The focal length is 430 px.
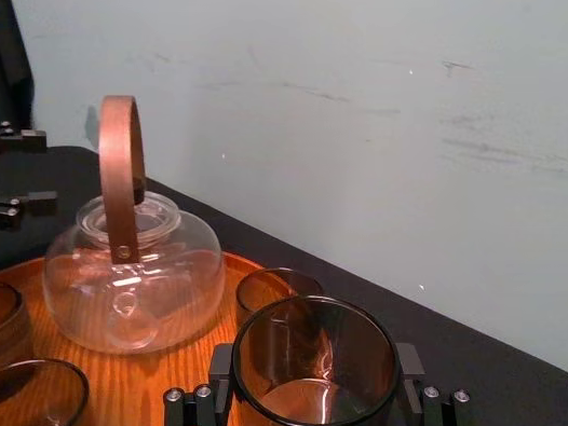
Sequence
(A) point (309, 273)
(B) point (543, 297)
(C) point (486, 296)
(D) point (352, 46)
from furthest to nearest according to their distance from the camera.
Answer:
(A) point (309, 273), (D) point (352, 46), (C) point (486, 296), (B) point (543, 297)

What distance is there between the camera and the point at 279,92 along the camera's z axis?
472 millimetres

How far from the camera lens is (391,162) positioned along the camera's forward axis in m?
0.402

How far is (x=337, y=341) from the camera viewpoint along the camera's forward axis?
0.644 feet

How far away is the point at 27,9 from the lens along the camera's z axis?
0.827 m

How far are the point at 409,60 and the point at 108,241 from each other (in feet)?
0.934

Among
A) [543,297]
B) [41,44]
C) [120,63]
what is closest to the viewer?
[543,297]

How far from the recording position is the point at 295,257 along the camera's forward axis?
0.491 metres

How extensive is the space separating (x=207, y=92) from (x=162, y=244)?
0.287 metres

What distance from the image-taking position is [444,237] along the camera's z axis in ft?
1.264

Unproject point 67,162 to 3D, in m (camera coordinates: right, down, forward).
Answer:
(-0.368, -0.086, 0.738)

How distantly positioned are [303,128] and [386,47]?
122 mm

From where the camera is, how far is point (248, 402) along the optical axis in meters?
0.155

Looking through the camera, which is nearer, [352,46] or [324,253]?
[352,46]

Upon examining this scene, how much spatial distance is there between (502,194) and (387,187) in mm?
106

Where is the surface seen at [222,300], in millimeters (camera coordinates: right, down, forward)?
(-57, 82, 396)

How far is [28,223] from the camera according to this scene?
20.69 inches

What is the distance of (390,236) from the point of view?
1.390 ft

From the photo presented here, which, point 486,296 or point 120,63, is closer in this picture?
point 486,296

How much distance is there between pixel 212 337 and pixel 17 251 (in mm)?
264

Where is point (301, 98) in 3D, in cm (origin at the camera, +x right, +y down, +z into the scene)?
(1.9, -12.0, 45.3)

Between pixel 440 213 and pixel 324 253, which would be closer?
pixel 440 213

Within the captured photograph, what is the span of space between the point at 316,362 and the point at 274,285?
0.475 ft
